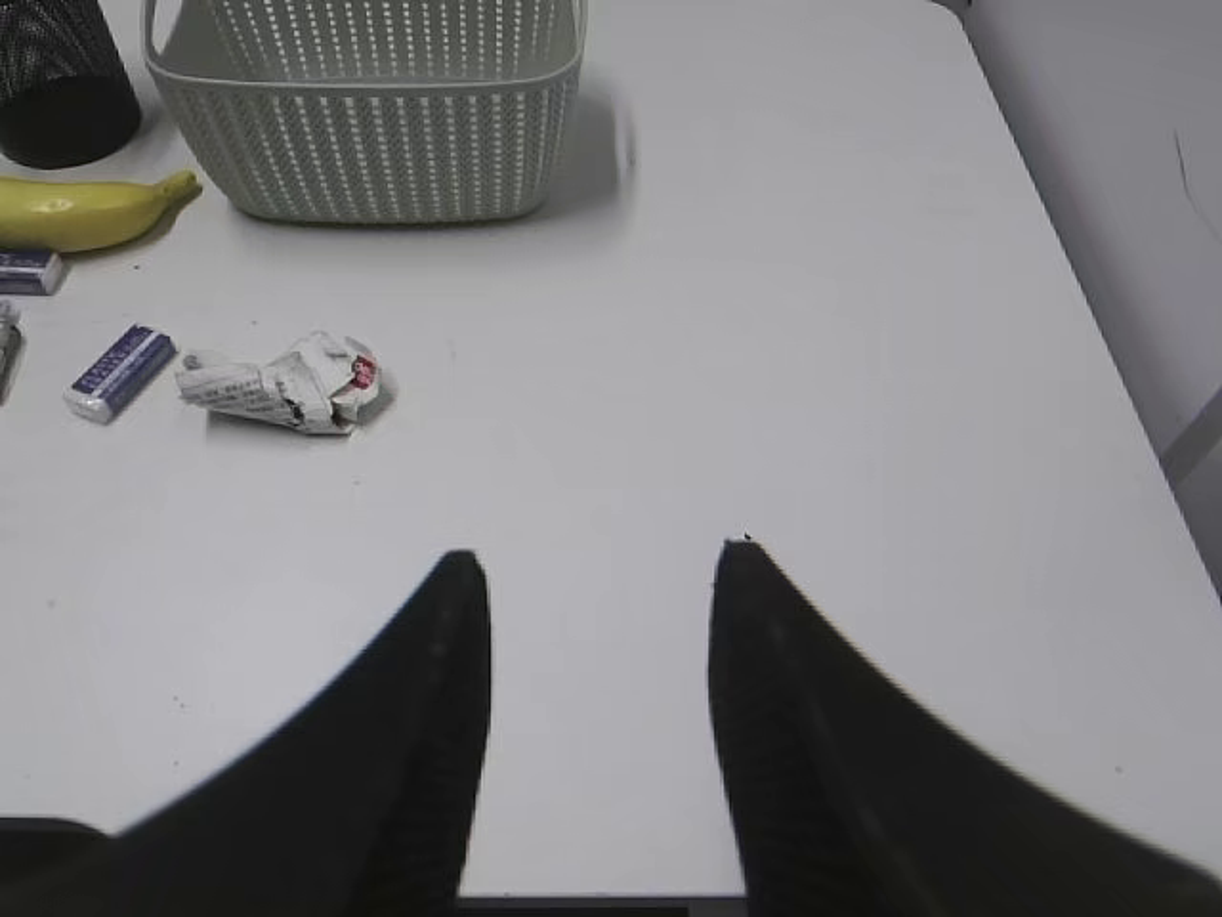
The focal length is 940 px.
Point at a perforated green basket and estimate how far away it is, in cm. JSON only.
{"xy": [365, 98], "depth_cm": 42.5}
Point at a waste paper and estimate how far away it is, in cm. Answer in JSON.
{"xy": [289, 383], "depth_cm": 40.4}
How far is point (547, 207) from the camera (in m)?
0.518
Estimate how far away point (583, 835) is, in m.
0.322
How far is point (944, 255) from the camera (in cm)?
50.6
